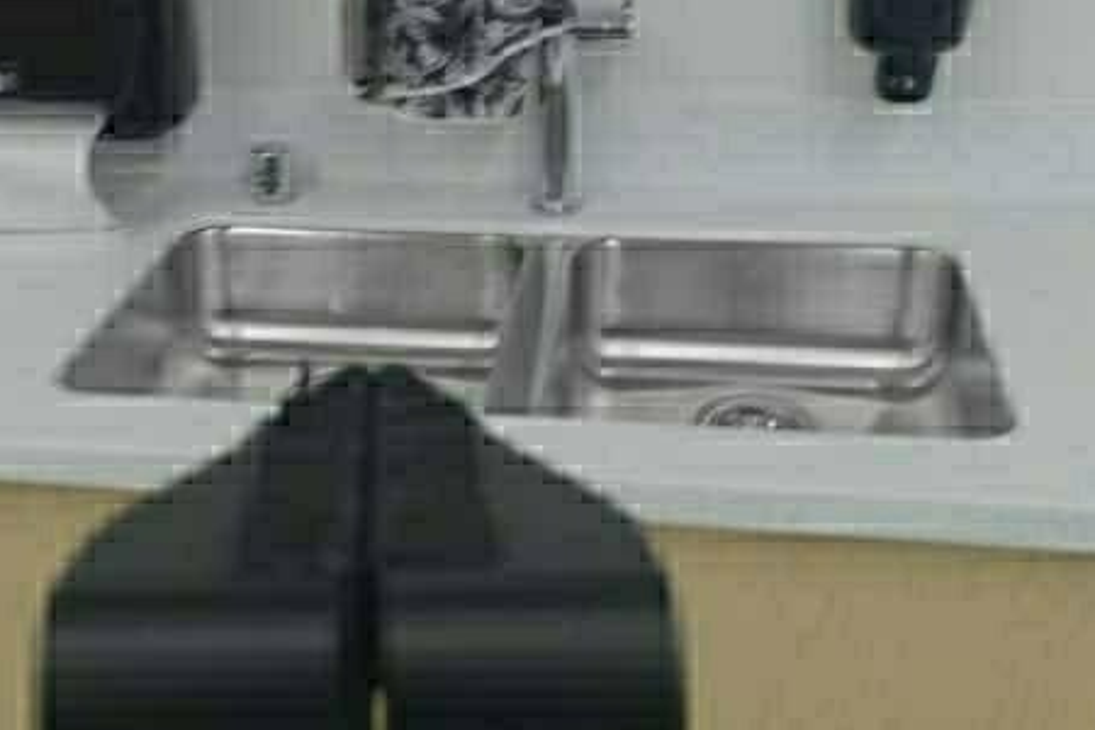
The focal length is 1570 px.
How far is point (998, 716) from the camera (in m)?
1.031
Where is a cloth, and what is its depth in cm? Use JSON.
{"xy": [468, 1], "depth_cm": 129.6}
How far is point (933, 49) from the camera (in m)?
1.319
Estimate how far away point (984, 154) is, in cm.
141.8
